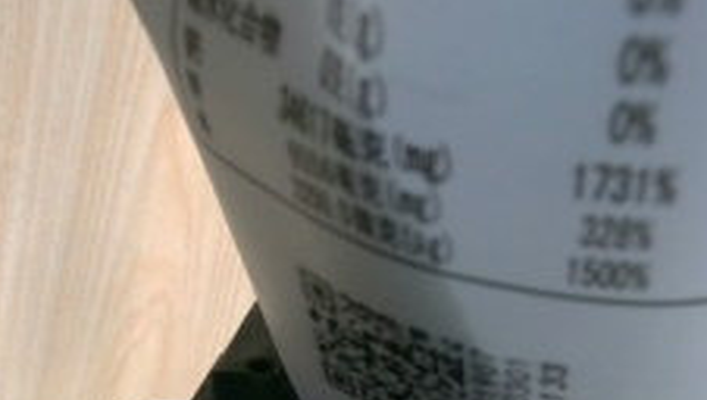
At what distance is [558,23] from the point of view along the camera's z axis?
41 millimetres

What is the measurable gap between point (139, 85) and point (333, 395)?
0.570ft

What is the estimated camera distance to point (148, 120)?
0.231m

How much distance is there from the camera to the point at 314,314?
6.5 centimetres

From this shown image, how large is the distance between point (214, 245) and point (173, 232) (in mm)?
26

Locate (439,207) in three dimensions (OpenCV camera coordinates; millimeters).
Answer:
(6, 1, 50)

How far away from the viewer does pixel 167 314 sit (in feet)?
0.889

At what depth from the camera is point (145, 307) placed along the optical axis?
25.9 centimetres

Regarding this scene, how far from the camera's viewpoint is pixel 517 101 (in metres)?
0.044

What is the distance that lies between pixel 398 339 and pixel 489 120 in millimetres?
24

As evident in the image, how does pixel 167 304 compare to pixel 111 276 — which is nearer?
pixel 111 276

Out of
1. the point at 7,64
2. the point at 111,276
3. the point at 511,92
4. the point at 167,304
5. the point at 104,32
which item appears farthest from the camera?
the point at 167,304

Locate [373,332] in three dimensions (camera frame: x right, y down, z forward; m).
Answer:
(0.002, 0.012, 0.062)

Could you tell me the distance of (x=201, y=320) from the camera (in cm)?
29.2

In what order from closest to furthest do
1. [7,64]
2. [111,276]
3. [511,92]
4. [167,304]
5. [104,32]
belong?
1. [511,92]
2. [7,64]
3. [104,32]
4. [111,276]
5. [167,304]

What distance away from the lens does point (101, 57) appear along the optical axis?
208 mm

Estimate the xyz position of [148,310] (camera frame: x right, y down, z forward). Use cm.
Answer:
(-7.6, 4.2, 26.0)

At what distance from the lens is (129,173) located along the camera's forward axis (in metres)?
0.231

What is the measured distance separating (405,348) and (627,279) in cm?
2.1

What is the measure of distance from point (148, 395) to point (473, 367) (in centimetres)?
24.6

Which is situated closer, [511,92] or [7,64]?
[511,92]

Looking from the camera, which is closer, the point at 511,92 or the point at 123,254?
the point at 511,92

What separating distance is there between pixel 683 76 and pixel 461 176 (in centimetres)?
1.6
